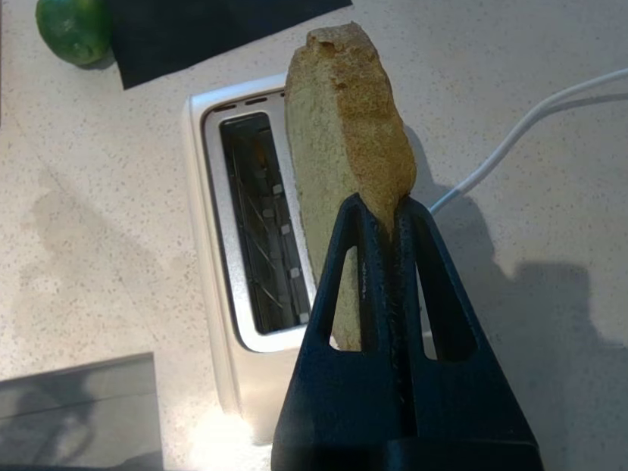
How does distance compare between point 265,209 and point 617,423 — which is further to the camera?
point 617,423

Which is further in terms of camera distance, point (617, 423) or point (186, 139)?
point (617, 423)

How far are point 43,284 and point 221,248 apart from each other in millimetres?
258

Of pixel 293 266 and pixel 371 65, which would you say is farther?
pixel 293 266

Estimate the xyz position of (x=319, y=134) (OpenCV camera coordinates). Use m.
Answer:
(0.002, -0.026, 0.128)

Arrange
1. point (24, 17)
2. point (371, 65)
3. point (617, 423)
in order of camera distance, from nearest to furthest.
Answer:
1. point (371, 65)
2. point (617, 423)
3. point (24, 17)

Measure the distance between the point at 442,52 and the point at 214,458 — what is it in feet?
1.386

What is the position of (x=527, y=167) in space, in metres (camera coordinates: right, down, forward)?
(0.196, -0.062, 0.440)

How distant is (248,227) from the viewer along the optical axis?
0.275 meters

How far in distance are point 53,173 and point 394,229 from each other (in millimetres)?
456

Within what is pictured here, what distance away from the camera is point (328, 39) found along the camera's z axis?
0.378 ft

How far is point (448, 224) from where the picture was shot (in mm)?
432

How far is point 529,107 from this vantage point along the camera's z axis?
0.455 metres

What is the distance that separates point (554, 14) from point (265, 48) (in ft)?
0.966

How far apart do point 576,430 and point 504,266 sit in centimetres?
14.1

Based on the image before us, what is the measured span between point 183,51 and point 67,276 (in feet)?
0.804

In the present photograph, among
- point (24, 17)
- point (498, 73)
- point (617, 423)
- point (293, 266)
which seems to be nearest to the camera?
point (293, 266)

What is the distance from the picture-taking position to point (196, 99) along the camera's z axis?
0.983 feet

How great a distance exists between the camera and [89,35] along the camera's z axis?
1.514 ft

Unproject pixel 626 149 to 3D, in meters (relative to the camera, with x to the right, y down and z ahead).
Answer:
(0.290, -0.080, 0.438)

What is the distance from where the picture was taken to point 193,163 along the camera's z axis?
0.285m

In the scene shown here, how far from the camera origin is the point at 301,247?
0.887 feet

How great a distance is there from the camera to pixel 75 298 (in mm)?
436
